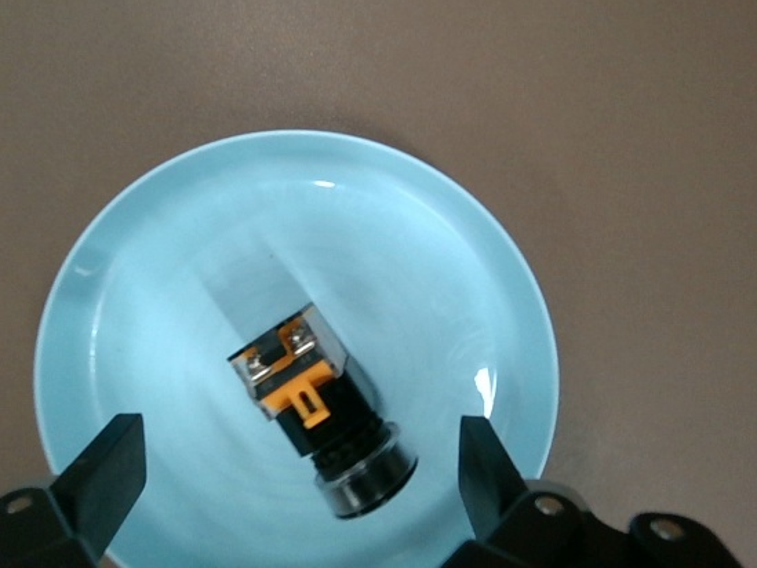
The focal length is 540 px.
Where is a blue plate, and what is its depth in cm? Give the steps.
Pixel: (255, 226)
Edges: (37, 349), (554, 349)
Apparent size = 554 - 37 = 517 px
Actual size ≈ 18.3 cm
Depth = focal length × actual size / apparent size = 540 × 18.3 / 517 = 19.1 cm
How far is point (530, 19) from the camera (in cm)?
19.5
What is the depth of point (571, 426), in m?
0.211
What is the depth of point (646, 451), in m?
0.213
